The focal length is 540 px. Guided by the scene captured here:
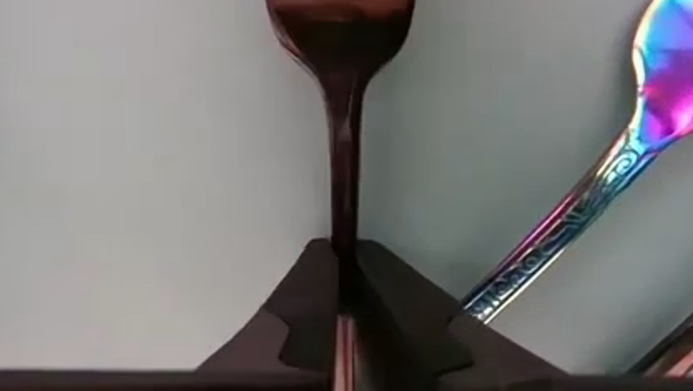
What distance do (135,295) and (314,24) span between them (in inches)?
2.74

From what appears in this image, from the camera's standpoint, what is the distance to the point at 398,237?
4.06 inches

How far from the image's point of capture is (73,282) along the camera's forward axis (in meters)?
0.12

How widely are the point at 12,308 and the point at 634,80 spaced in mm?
138

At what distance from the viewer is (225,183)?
0.10 metres

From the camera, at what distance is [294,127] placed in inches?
3.90

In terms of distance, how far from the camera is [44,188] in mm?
113

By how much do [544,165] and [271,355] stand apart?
0.06m

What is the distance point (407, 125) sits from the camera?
97 mm

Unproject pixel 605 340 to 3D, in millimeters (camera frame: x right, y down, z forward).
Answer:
(45, 25, 100)

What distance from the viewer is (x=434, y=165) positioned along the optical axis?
0.10 metres

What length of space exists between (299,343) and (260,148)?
4.6 centimetres

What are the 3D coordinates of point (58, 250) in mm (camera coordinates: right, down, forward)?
(-65, 12, 116)

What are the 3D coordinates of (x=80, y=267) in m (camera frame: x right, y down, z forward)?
(-0.060, 0.016, 0.116)

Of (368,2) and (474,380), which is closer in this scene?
(474,380)

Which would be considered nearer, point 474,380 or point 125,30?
point 474,380

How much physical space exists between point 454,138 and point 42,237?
9.2 cm

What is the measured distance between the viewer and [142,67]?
102 millimetres

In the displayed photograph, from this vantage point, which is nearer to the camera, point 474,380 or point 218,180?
point 474,380

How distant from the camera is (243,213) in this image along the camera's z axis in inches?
4.14

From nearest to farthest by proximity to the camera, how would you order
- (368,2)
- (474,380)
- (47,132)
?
(474,380) → (368,2) → (47,132)

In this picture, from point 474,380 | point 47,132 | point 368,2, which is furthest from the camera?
point 47,132
